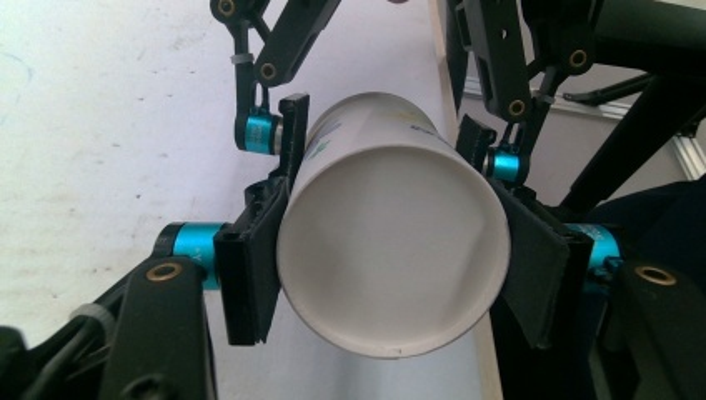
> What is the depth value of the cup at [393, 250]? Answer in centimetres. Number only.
8.3
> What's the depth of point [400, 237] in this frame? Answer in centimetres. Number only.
8.2
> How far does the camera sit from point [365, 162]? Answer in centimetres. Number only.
7.7
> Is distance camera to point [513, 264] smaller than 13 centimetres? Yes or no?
Yes.
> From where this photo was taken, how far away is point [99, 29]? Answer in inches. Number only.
11.5
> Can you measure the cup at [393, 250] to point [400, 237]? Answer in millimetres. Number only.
4
